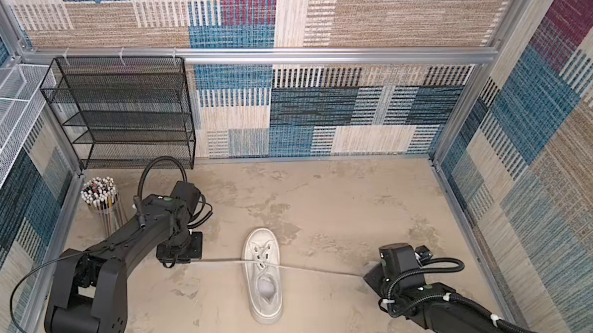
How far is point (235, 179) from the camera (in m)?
1.183
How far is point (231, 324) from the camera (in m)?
0.898
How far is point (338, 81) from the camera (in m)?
1.057
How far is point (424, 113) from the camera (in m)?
1.145
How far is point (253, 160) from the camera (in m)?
1.264
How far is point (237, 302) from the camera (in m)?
0.921
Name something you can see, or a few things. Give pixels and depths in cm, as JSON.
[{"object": "white canvas sneaker", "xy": [262, 264], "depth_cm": 91.0}, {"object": "black wire mesh shelf", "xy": [122, 110], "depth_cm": 111.4}]
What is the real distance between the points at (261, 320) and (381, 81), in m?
0.728
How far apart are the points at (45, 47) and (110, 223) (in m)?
0.470
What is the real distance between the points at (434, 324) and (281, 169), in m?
0.689
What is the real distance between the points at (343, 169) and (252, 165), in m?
0.291
